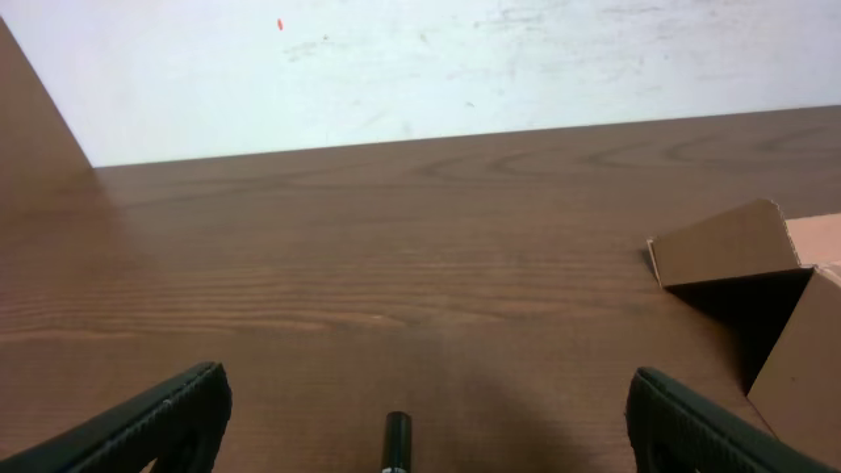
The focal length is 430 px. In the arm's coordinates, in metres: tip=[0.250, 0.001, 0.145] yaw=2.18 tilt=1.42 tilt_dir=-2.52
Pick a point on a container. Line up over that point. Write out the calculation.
Container: pixel (736, 247)
Where the gripper would land: below the picture
Offset right in the picture ≈ 0.170 m
Offset up in the picture ≈ 0.134 m
Picture right, in the arm's axes = (cos(yaw), sin(yaw)) = (cos(2.18), sin(2.18)) = (-0.572, 0.820)
Picture up, in the arm's axes = (-sin(yaw), cos(yaw)) = (-0.820, -0.572)
Move = offset right × picture right + offset up × picture up = 0.170 × (-0.572, 0.820) + 0.134 × (-0.820, -0.572) = (-0.207, 0.063) m
New position = tip + move = (0.250, 0.001) + (-0.207, 0.063) = (0.043, 0.064) m
Length of the move = √((-0.207)² + 0.063²) = 0.216 m
Lined up before moving (within 0.02 m)? 0.216 ≥ 0.02, so no
